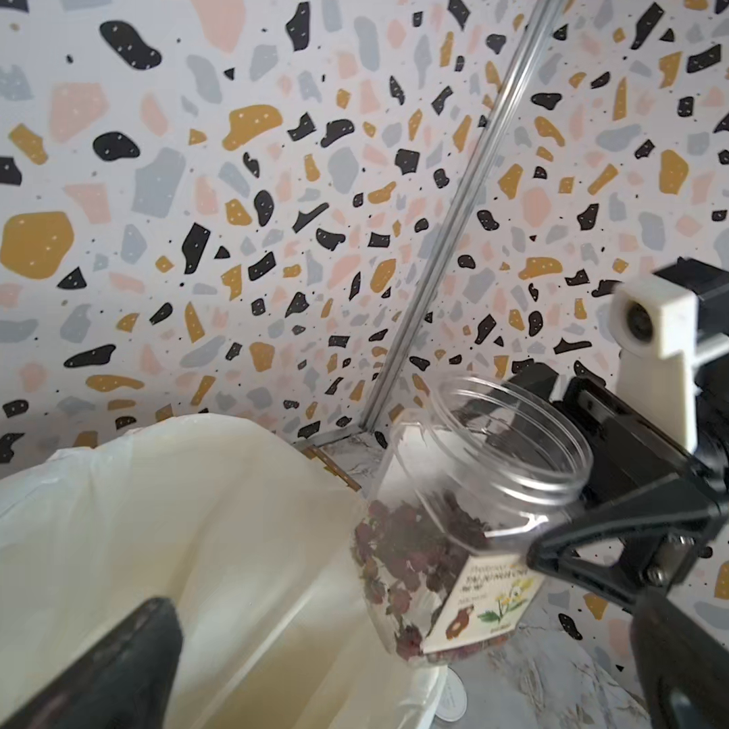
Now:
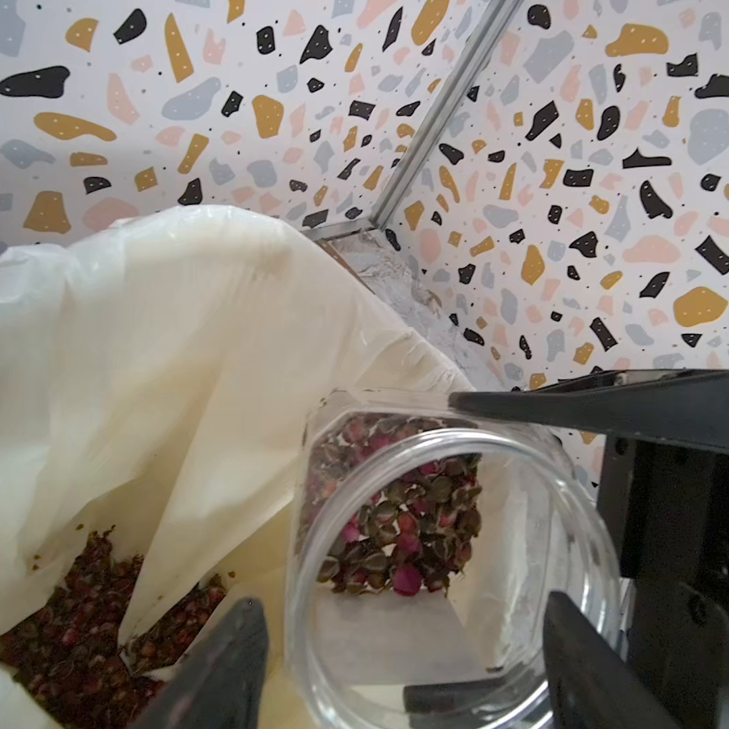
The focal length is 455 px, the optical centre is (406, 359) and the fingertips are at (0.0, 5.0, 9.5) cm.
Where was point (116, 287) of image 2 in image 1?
[123, 473]
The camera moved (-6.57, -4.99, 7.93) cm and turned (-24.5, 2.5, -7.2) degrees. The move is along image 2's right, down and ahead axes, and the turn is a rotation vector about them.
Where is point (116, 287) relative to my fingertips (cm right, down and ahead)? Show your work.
Same point in image 1: (123, 473)
Lens distortion: small, but non-square pixels can throw off triangulation
Depth by eye ≈ 20.7 cm
Right of the camera ≈ -13.2 cm
Down from the camera ≈ -3.1 cm
From the fingertips = (right, down, depth) - fingertips = (-13.2, -3.1, 20.7) - (0.0, 5.0, 9.5) = (-13.2, -8.1, 11.2) cm
Between the fingers? no
